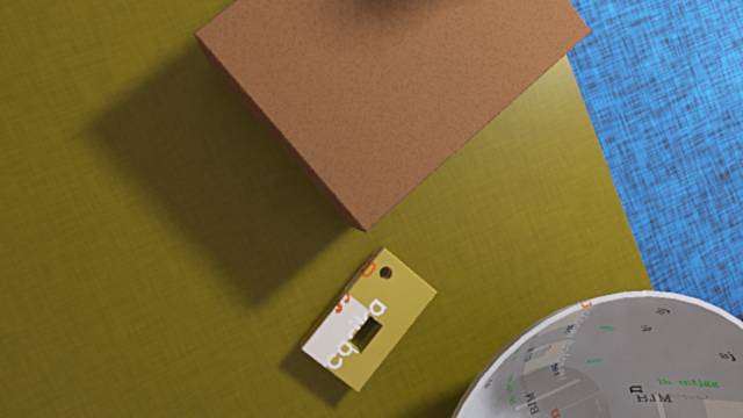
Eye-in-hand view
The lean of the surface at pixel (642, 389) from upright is 45 deg.
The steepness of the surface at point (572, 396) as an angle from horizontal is 0 deg.
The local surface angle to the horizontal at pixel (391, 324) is 0 deg.
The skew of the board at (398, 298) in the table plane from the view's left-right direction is 50 deg.
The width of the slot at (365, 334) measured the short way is 0.9 cm.
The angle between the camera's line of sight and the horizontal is 79 deg.
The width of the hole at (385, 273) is 0.7 cm.
